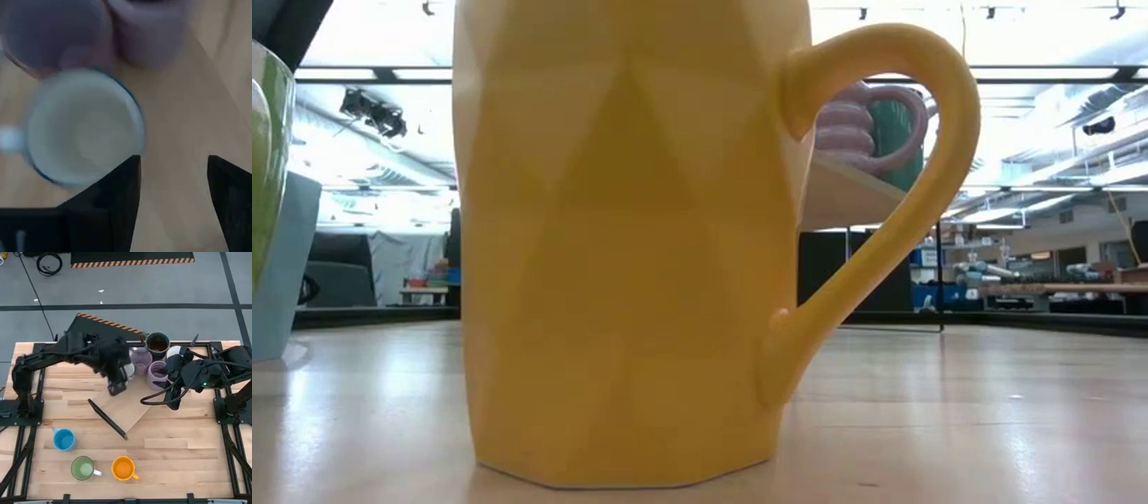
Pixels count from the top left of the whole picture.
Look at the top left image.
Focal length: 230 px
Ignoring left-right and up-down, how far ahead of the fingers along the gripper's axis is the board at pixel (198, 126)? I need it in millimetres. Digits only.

166

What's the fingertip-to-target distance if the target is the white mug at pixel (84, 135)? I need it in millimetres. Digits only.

80

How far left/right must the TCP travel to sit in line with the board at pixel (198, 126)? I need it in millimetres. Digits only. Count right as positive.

39

